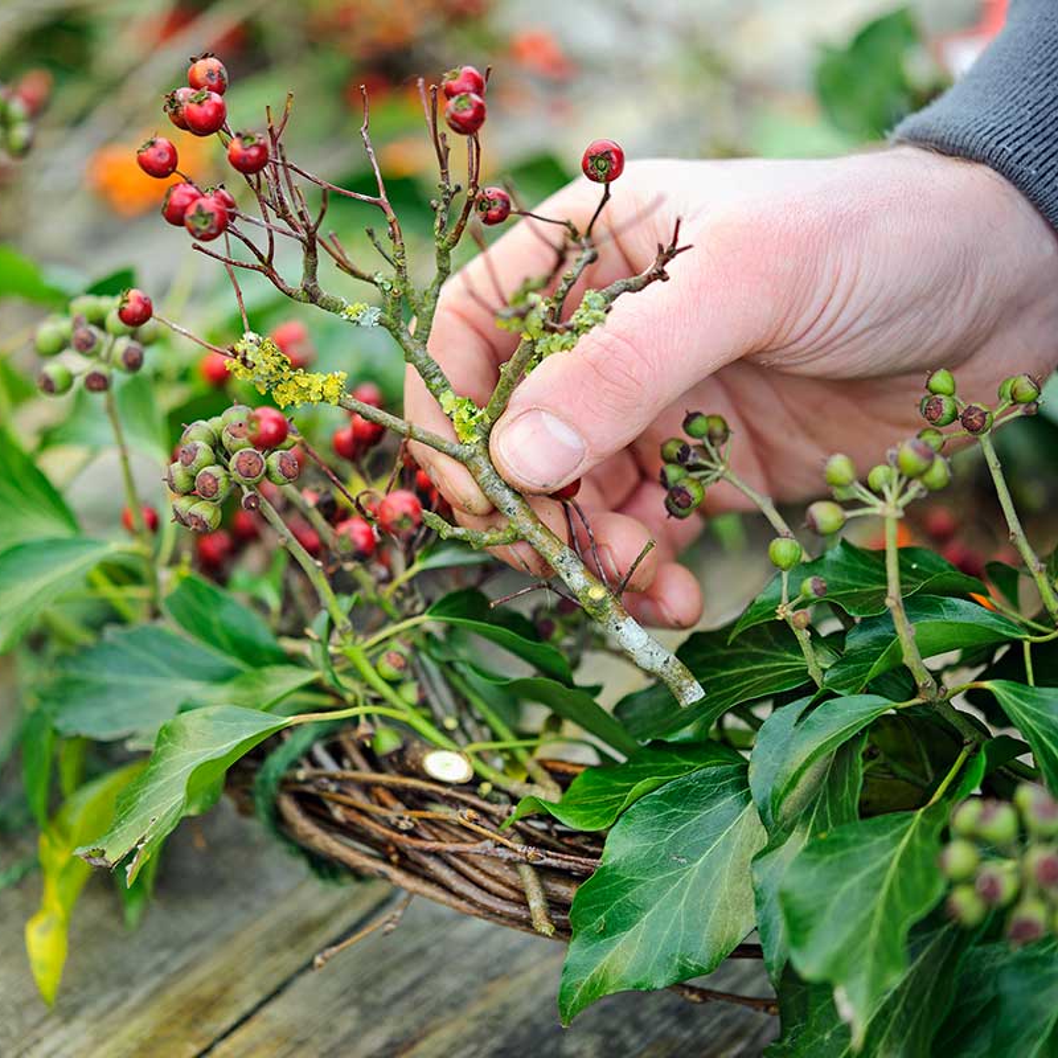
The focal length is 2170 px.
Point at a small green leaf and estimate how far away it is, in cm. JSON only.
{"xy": [665, 889], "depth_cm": 49.9}
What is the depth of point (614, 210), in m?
0.61
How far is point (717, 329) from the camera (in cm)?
55.7
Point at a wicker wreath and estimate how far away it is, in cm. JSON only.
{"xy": [445, 843], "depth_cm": 54.6}
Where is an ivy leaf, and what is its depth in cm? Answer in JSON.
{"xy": [155, 683], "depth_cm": 59.5}
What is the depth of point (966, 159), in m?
0.61
